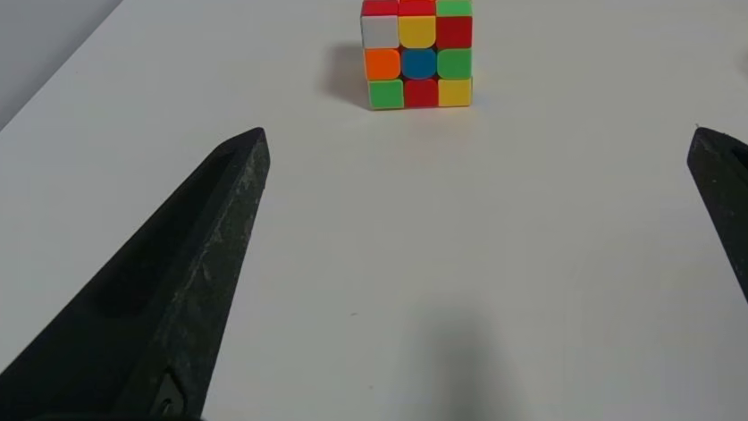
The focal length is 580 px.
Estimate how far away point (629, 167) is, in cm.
27.6
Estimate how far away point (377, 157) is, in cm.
28.5
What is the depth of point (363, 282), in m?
0.226
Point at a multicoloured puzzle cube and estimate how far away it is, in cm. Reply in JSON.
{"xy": [417, 0], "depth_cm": 29.2}
